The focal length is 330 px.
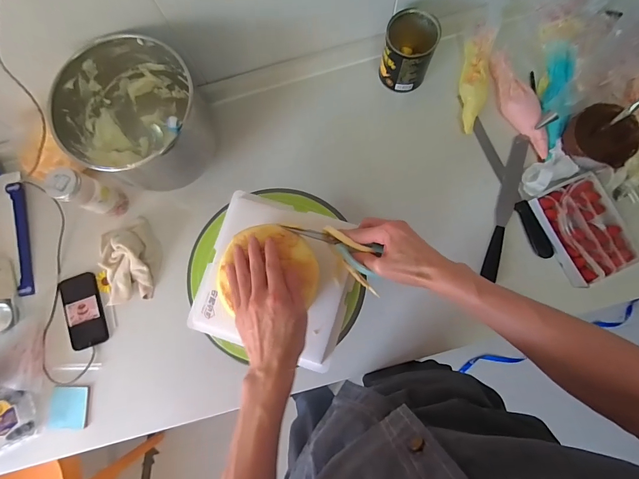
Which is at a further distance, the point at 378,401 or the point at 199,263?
the point at 199,263

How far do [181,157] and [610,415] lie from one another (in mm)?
647

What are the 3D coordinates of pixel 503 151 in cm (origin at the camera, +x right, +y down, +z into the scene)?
(38.2, -18.2, 69.4)

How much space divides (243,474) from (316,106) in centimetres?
70.3

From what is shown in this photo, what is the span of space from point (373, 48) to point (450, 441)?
0.720 meters

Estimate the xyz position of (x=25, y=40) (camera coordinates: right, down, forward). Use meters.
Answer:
(-0.409, -0.276, 0.463)

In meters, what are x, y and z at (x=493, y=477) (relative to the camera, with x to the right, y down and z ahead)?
(0.121, 0.166, 0.233)

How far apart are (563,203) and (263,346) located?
58.7cm

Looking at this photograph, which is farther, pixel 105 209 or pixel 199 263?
pixel 105 209

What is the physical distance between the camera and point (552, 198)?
24.68 inches

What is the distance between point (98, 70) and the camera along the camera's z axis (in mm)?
574

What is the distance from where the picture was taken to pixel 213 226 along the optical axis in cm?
56.4

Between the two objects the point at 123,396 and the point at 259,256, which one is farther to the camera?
the point at 123,396

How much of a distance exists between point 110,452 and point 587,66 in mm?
1987

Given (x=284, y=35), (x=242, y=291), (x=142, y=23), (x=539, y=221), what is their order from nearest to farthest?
1. (x=242, y=291)
2. (x=142, y=23)
3. (x=539, y=221)
4. (x=284, y=35)

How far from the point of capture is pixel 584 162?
63.1cm

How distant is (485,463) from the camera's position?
0.804 ft

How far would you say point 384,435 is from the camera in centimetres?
32.2

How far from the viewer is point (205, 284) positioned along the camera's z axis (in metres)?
0.539

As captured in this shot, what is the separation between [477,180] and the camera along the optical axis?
713 mm

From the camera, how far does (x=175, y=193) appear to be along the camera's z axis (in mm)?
781

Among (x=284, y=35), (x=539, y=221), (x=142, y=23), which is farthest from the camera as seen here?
(x=284, y=35)

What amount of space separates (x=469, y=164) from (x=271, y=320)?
0.568 m
